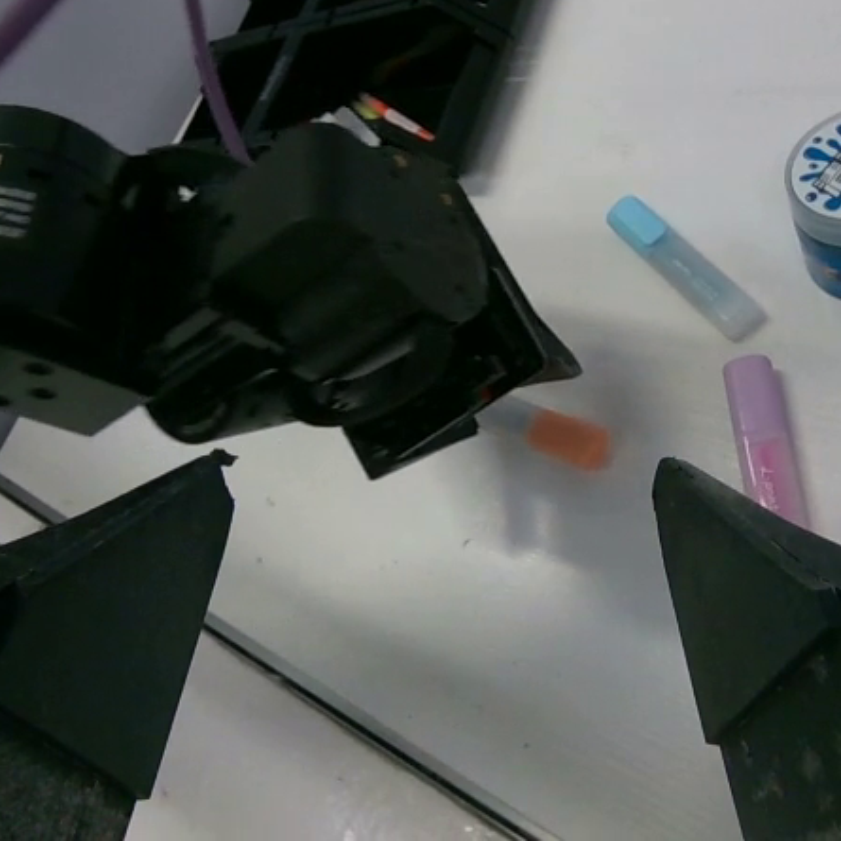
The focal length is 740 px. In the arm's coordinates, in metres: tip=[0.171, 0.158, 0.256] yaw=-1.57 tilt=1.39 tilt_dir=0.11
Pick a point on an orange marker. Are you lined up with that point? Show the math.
Orange marker: at (567, 439)
Where the gripper would land if it went straight down: (736, 644)
Error right in the image ≈ -0.068 m
Error up in the image ≈ 0.109 m
Image right, in the arm's axes = (cos(yaw), sin(yaw)) = (cos(-1.57), sin(-1.57)) = (0.001, -1.000)
Image up, in the arm's axes = (-sin(yaw), cos(yaw)) = (1.000, 0.001)
Move = error right · image right + error up · image up = -0.068 · (0.001, -1.000) + 0.109 · (1.000, 0.001) = (0.109, 0.068) m
Target = tip + move = (0.171, 0.158) + (0.109, 0.068) = (0.280, 0.226) m
Distance to move = √(0.109² + 0.068²) = 0.128 m
Lined up (within 0.02 m)? 0.128 ≥ 0.02, so no
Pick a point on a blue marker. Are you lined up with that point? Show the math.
Blue marker: at (675, 259)
Where the gripper would land if it went straight down: (736, 644)
Error right in the image ≈ 0.002 m
Error up in the image ≈ 0.204 m
Image right, in the arm's axes = (cos(yaw), sin(yaw)) = (cos(-1.57), sin(-1.57)) = (0.001, -1.000)
Image up, in the arm's axes = (-sin(yaw), cos(yaw)) = (1.000, 0.001)
Move = error right · image right + error up · image up = 0.002 · (0.001, -1.000) + 0.204 · (1.000, 0.001) = (0.204, -0.002) m
Target = tip + move = (0.171, 0.158) + (0.204, -0.002) = (0.375, 0.156) m
Distance to move = √(0.204² + (-0.002)²) = 0.204 m
Lined up (within 0.02 m)? 0.204 ≥ 0.02, so no
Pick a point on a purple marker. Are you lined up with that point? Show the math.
Purple marker: at (751, 378)
Where the gripper would land if it went straight down: (736, 644)
Error right in the image ≈ 0.030 m
Error up in the image ≈ 0.119 m
Image right, in the arm's axes = (cos(yaw), sin(yaw)) = (cos(-1.57), sin(-1.57)) = (0.001, -1.000)
Image up, in the arm's axes = (-sin(yaw), cos(yaw)) = (1.000, 0.001)
Move = error right · image right + error up · image up = 0.030 · (0.001, -1.000) + 0.119 · (1.000, 0.001) = (0.119, -0.030) m
Target = tip + move = (0.171, 0.158) + (0.119, -0.030) = (0.290, 0.128) m
Distance to move = √(0.119² + (-0.030)²) = 0.123 m
Lined up (within 0.02 m)? 0.123 ≥ 0.02, so no
